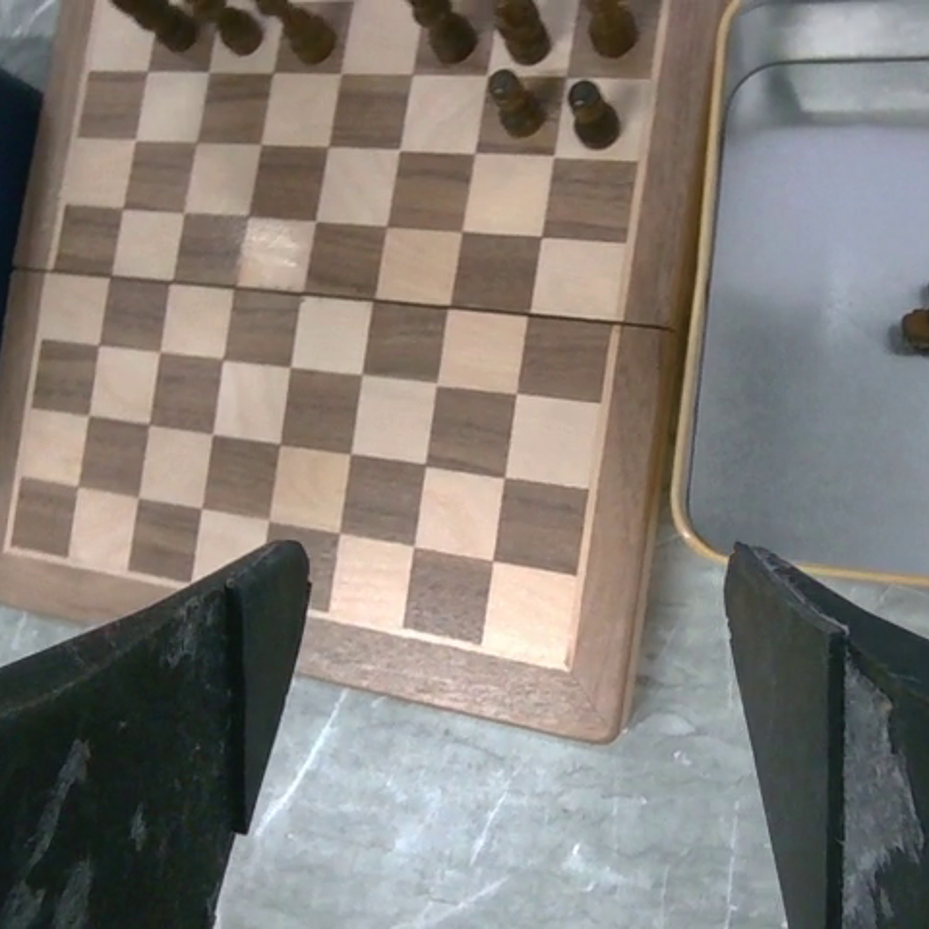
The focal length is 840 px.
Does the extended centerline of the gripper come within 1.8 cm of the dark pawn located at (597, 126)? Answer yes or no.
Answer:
No
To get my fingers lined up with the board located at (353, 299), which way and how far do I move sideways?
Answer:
Left 6.9 cm
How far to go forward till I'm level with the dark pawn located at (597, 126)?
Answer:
Approximately 19.2 cm
